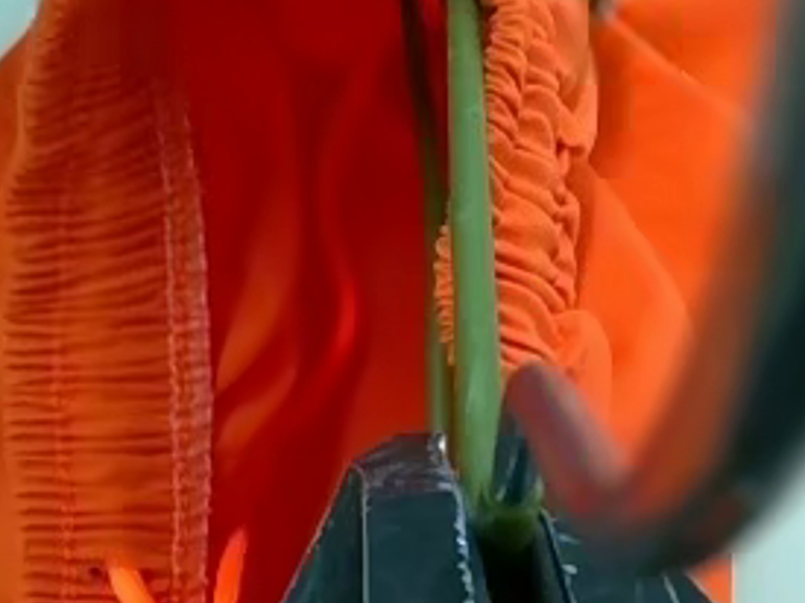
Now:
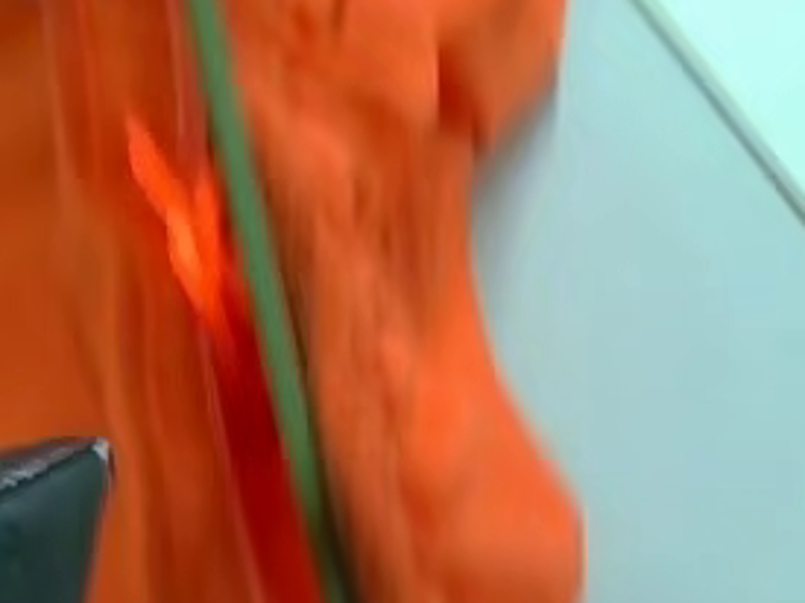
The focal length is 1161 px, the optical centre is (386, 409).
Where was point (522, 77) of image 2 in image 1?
hidden
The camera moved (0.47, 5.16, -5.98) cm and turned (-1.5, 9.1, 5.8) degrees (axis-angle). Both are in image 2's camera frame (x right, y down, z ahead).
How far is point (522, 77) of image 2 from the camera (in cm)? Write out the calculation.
In image 1: hidden, so can't triangulate
Depth ~ 26.5 cm
